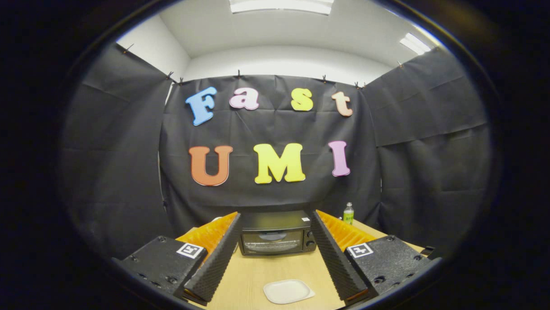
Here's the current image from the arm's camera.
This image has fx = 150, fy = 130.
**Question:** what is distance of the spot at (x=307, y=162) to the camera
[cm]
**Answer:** 101.7 cm

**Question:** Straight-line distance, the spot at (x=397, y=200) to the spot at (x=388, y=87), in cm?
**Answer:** 115.1 cm

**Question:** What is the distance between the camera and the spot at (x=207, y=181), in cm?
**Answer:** 87.2 cm

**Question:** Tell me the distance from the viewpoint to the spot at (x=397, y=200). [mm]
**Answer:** 789 mm

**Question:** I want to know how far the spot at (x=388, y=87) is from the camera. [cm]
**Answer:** 85.8 cm

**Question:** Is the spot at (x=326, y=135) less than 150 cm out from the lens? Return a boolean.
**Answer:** true

